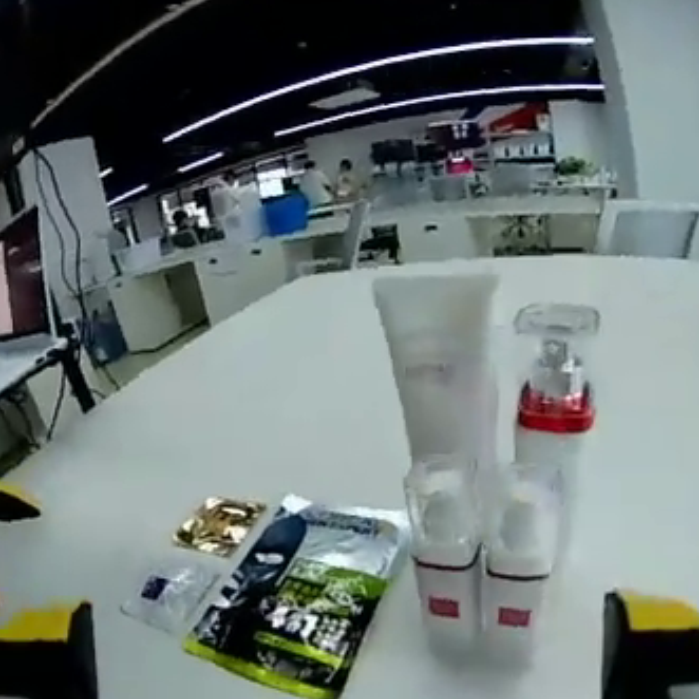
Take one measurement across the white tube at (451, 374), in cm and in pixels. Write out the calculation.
Physical size ≈ 4.7 cm
Endpoints: (395, 374), (493, 374)
Size in pixels = 493 − 395 = 98 px
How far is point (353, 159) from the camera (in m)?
5.33
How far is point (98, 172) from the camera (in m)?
3.80
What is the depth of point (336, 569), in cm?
29.0
